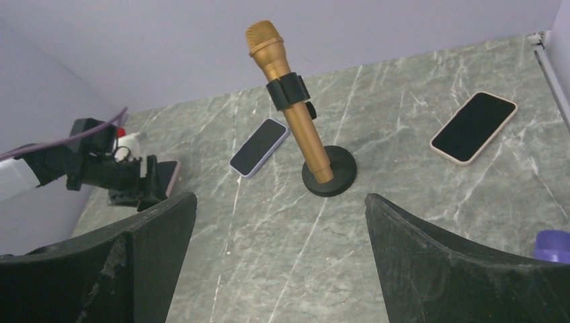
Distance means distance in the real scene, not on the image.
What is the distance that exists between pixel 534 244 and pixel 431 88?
0.331 meters

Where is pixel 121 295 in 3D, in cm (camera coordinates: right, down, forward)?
(-5.0, 4.0, 8.5)

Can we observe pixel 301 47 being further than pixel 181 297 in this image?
Yes

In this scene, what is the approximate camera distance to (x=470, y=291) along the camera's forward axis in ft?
0.200

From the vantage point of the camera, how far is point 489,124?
50.5cm

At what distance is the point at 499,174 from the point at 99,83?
1048mm

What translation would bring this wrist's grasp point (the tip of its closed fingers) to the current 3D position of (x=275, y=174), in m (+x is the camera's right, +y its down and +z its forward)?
(-0.027, 0.012, 0.483)

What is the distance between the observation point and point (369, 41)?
647 millimetres

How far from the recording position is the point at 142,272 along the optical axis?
97mm

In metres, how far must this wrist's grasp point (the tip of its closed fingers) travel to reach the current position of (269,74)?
0.275

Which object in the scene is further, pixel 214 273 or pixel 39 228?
pixel 39 228

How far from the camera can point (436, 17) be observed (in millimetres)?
579

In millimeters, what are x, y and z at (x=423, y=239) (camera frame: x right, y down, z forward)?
(39, 23, 84)

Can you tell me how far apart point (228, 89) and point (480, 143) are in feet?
2.076

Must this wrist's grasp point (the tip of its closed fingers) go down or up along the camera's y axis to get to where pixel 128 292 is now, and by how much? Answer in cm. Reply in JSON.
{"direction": "down", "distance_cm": 2.2}

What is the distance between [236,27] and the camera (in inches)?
26.08

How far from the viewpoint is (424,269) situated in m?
0.081

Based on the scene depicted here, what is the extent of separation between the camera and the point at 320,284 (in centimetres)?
48.6

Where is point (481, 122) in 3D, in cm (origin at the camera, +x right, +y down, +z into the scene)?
(33.8, -6.7, 51.1)

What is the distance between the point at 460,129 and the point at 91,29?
873 millimetres

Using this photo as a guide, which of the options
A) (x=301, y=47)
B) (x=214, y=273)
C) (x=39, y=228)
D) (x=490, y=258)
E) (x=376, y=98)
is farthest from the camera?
(x=39, y=228)

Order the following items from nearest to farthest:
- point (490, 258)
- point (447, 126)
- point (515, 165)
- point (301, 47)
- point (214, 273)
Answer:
point (490, 258) → point (515, 165) → point (447, 126) → point (214, 273) → point (301, 47)

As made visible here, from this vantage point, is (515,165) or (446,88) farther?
(446,88)

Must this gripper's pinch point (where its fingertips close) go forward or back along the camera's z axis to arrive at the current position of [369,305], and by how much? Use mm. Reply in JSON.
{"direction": "forward", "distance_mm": 294}

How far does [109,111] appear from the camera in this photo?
0.970 meters

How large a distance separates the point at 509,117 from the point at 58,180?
42.34 inches

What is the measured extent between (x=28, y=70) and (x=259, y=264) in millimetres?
803
